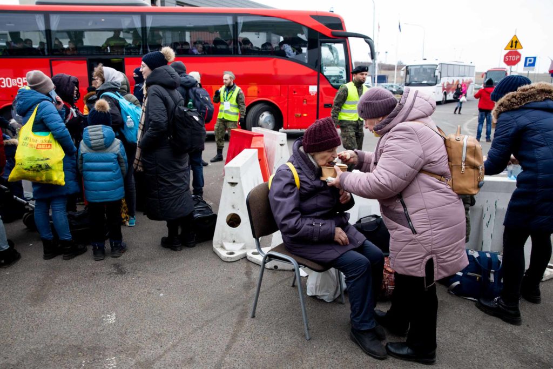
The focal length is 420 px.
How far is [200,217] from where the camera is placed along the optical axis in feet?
15.9

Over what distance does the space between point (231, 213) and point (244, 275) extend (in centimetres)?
74

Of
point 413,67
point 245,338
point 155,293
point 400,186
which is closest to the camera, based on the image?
point 400,186

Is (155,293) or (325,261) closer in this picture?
(325,261)

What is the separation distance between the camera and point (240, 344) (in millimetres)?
2938

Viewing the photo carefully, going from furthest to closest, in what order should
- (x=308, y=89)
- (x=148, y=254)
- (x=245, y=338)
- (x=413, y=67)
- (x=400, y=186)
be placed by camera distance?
(x=413, y=67) → (x=308, y=89) → (x=148, y=254) → (x=245, y=338) → (x=400, y=186)

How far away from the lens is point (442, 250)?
8.27ft

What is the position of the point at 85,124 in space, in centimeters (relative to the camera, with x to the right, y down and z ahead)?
(-240, -75, 525)

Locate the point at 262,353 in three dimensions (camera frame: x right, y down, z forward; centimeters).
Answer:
(-10, 115, 284)

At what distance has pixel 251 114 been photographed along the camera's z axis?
40.7 feet

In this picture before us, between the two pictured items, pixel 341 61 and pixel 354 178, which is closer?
pixel 354 178

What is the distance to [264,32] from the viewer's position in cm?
1207

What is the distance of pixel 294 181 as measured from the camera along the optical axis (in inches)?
114

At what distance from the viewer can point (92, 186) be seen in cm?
417

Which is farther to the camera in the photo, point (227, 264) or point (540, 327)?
point (227, 264)

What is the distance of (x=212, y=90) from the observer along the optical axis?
39.3 feet

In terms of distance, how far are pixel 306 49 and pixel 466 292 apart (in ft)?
32.9

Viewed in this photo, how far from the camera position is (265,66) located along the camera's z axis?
12203 mm

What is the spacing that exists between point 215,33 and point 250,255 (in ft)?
30.2

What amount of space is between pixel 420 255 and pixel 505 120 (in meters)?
1.33

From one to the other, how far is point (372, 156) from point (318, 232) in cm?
69

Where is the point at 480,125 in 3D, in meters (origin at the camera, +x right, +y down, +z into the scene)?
(6.15, -1.79, 12.55)

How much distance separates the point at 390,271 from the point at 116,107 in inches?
141
